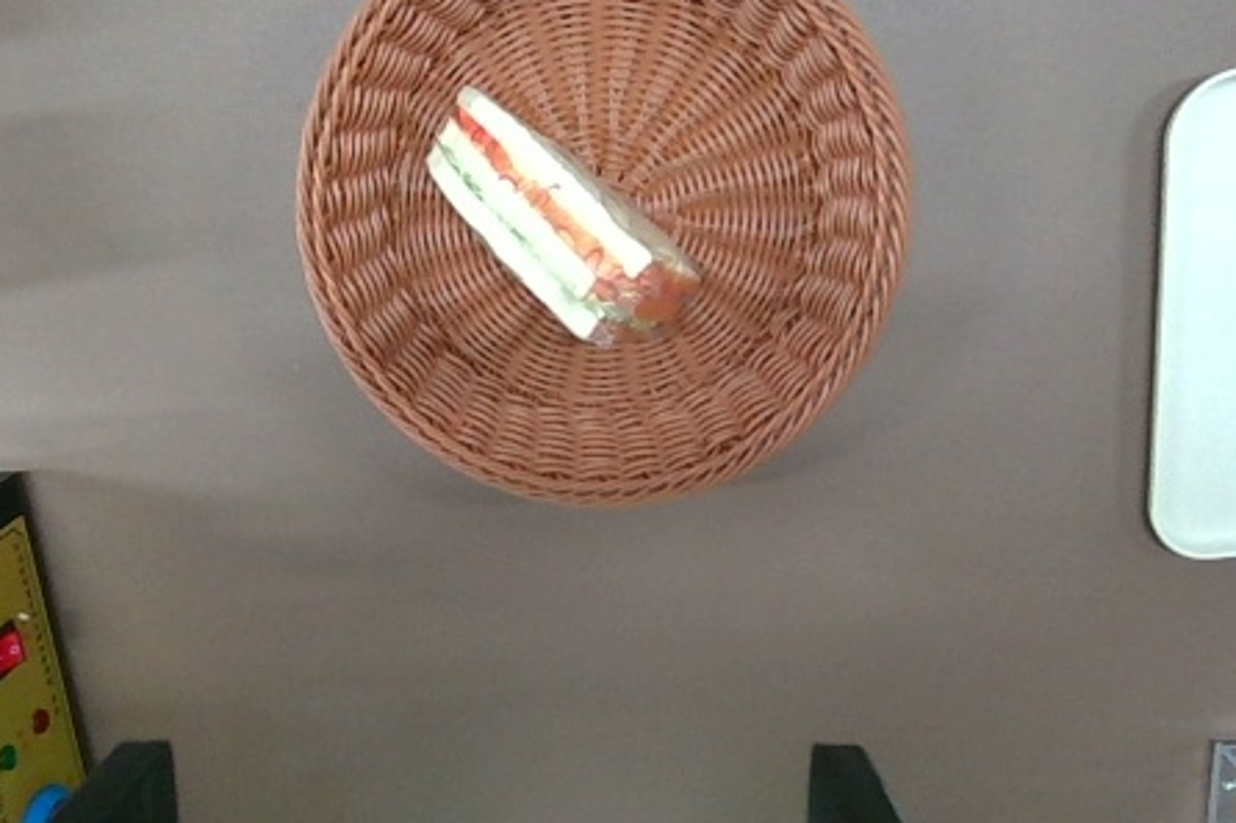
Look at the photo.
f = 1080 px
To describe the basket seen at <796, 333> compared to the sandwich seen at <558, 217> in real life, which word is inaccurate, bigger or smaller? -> Smaller.
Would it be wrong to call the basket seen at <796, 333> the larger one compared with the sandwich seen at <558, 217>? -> No.
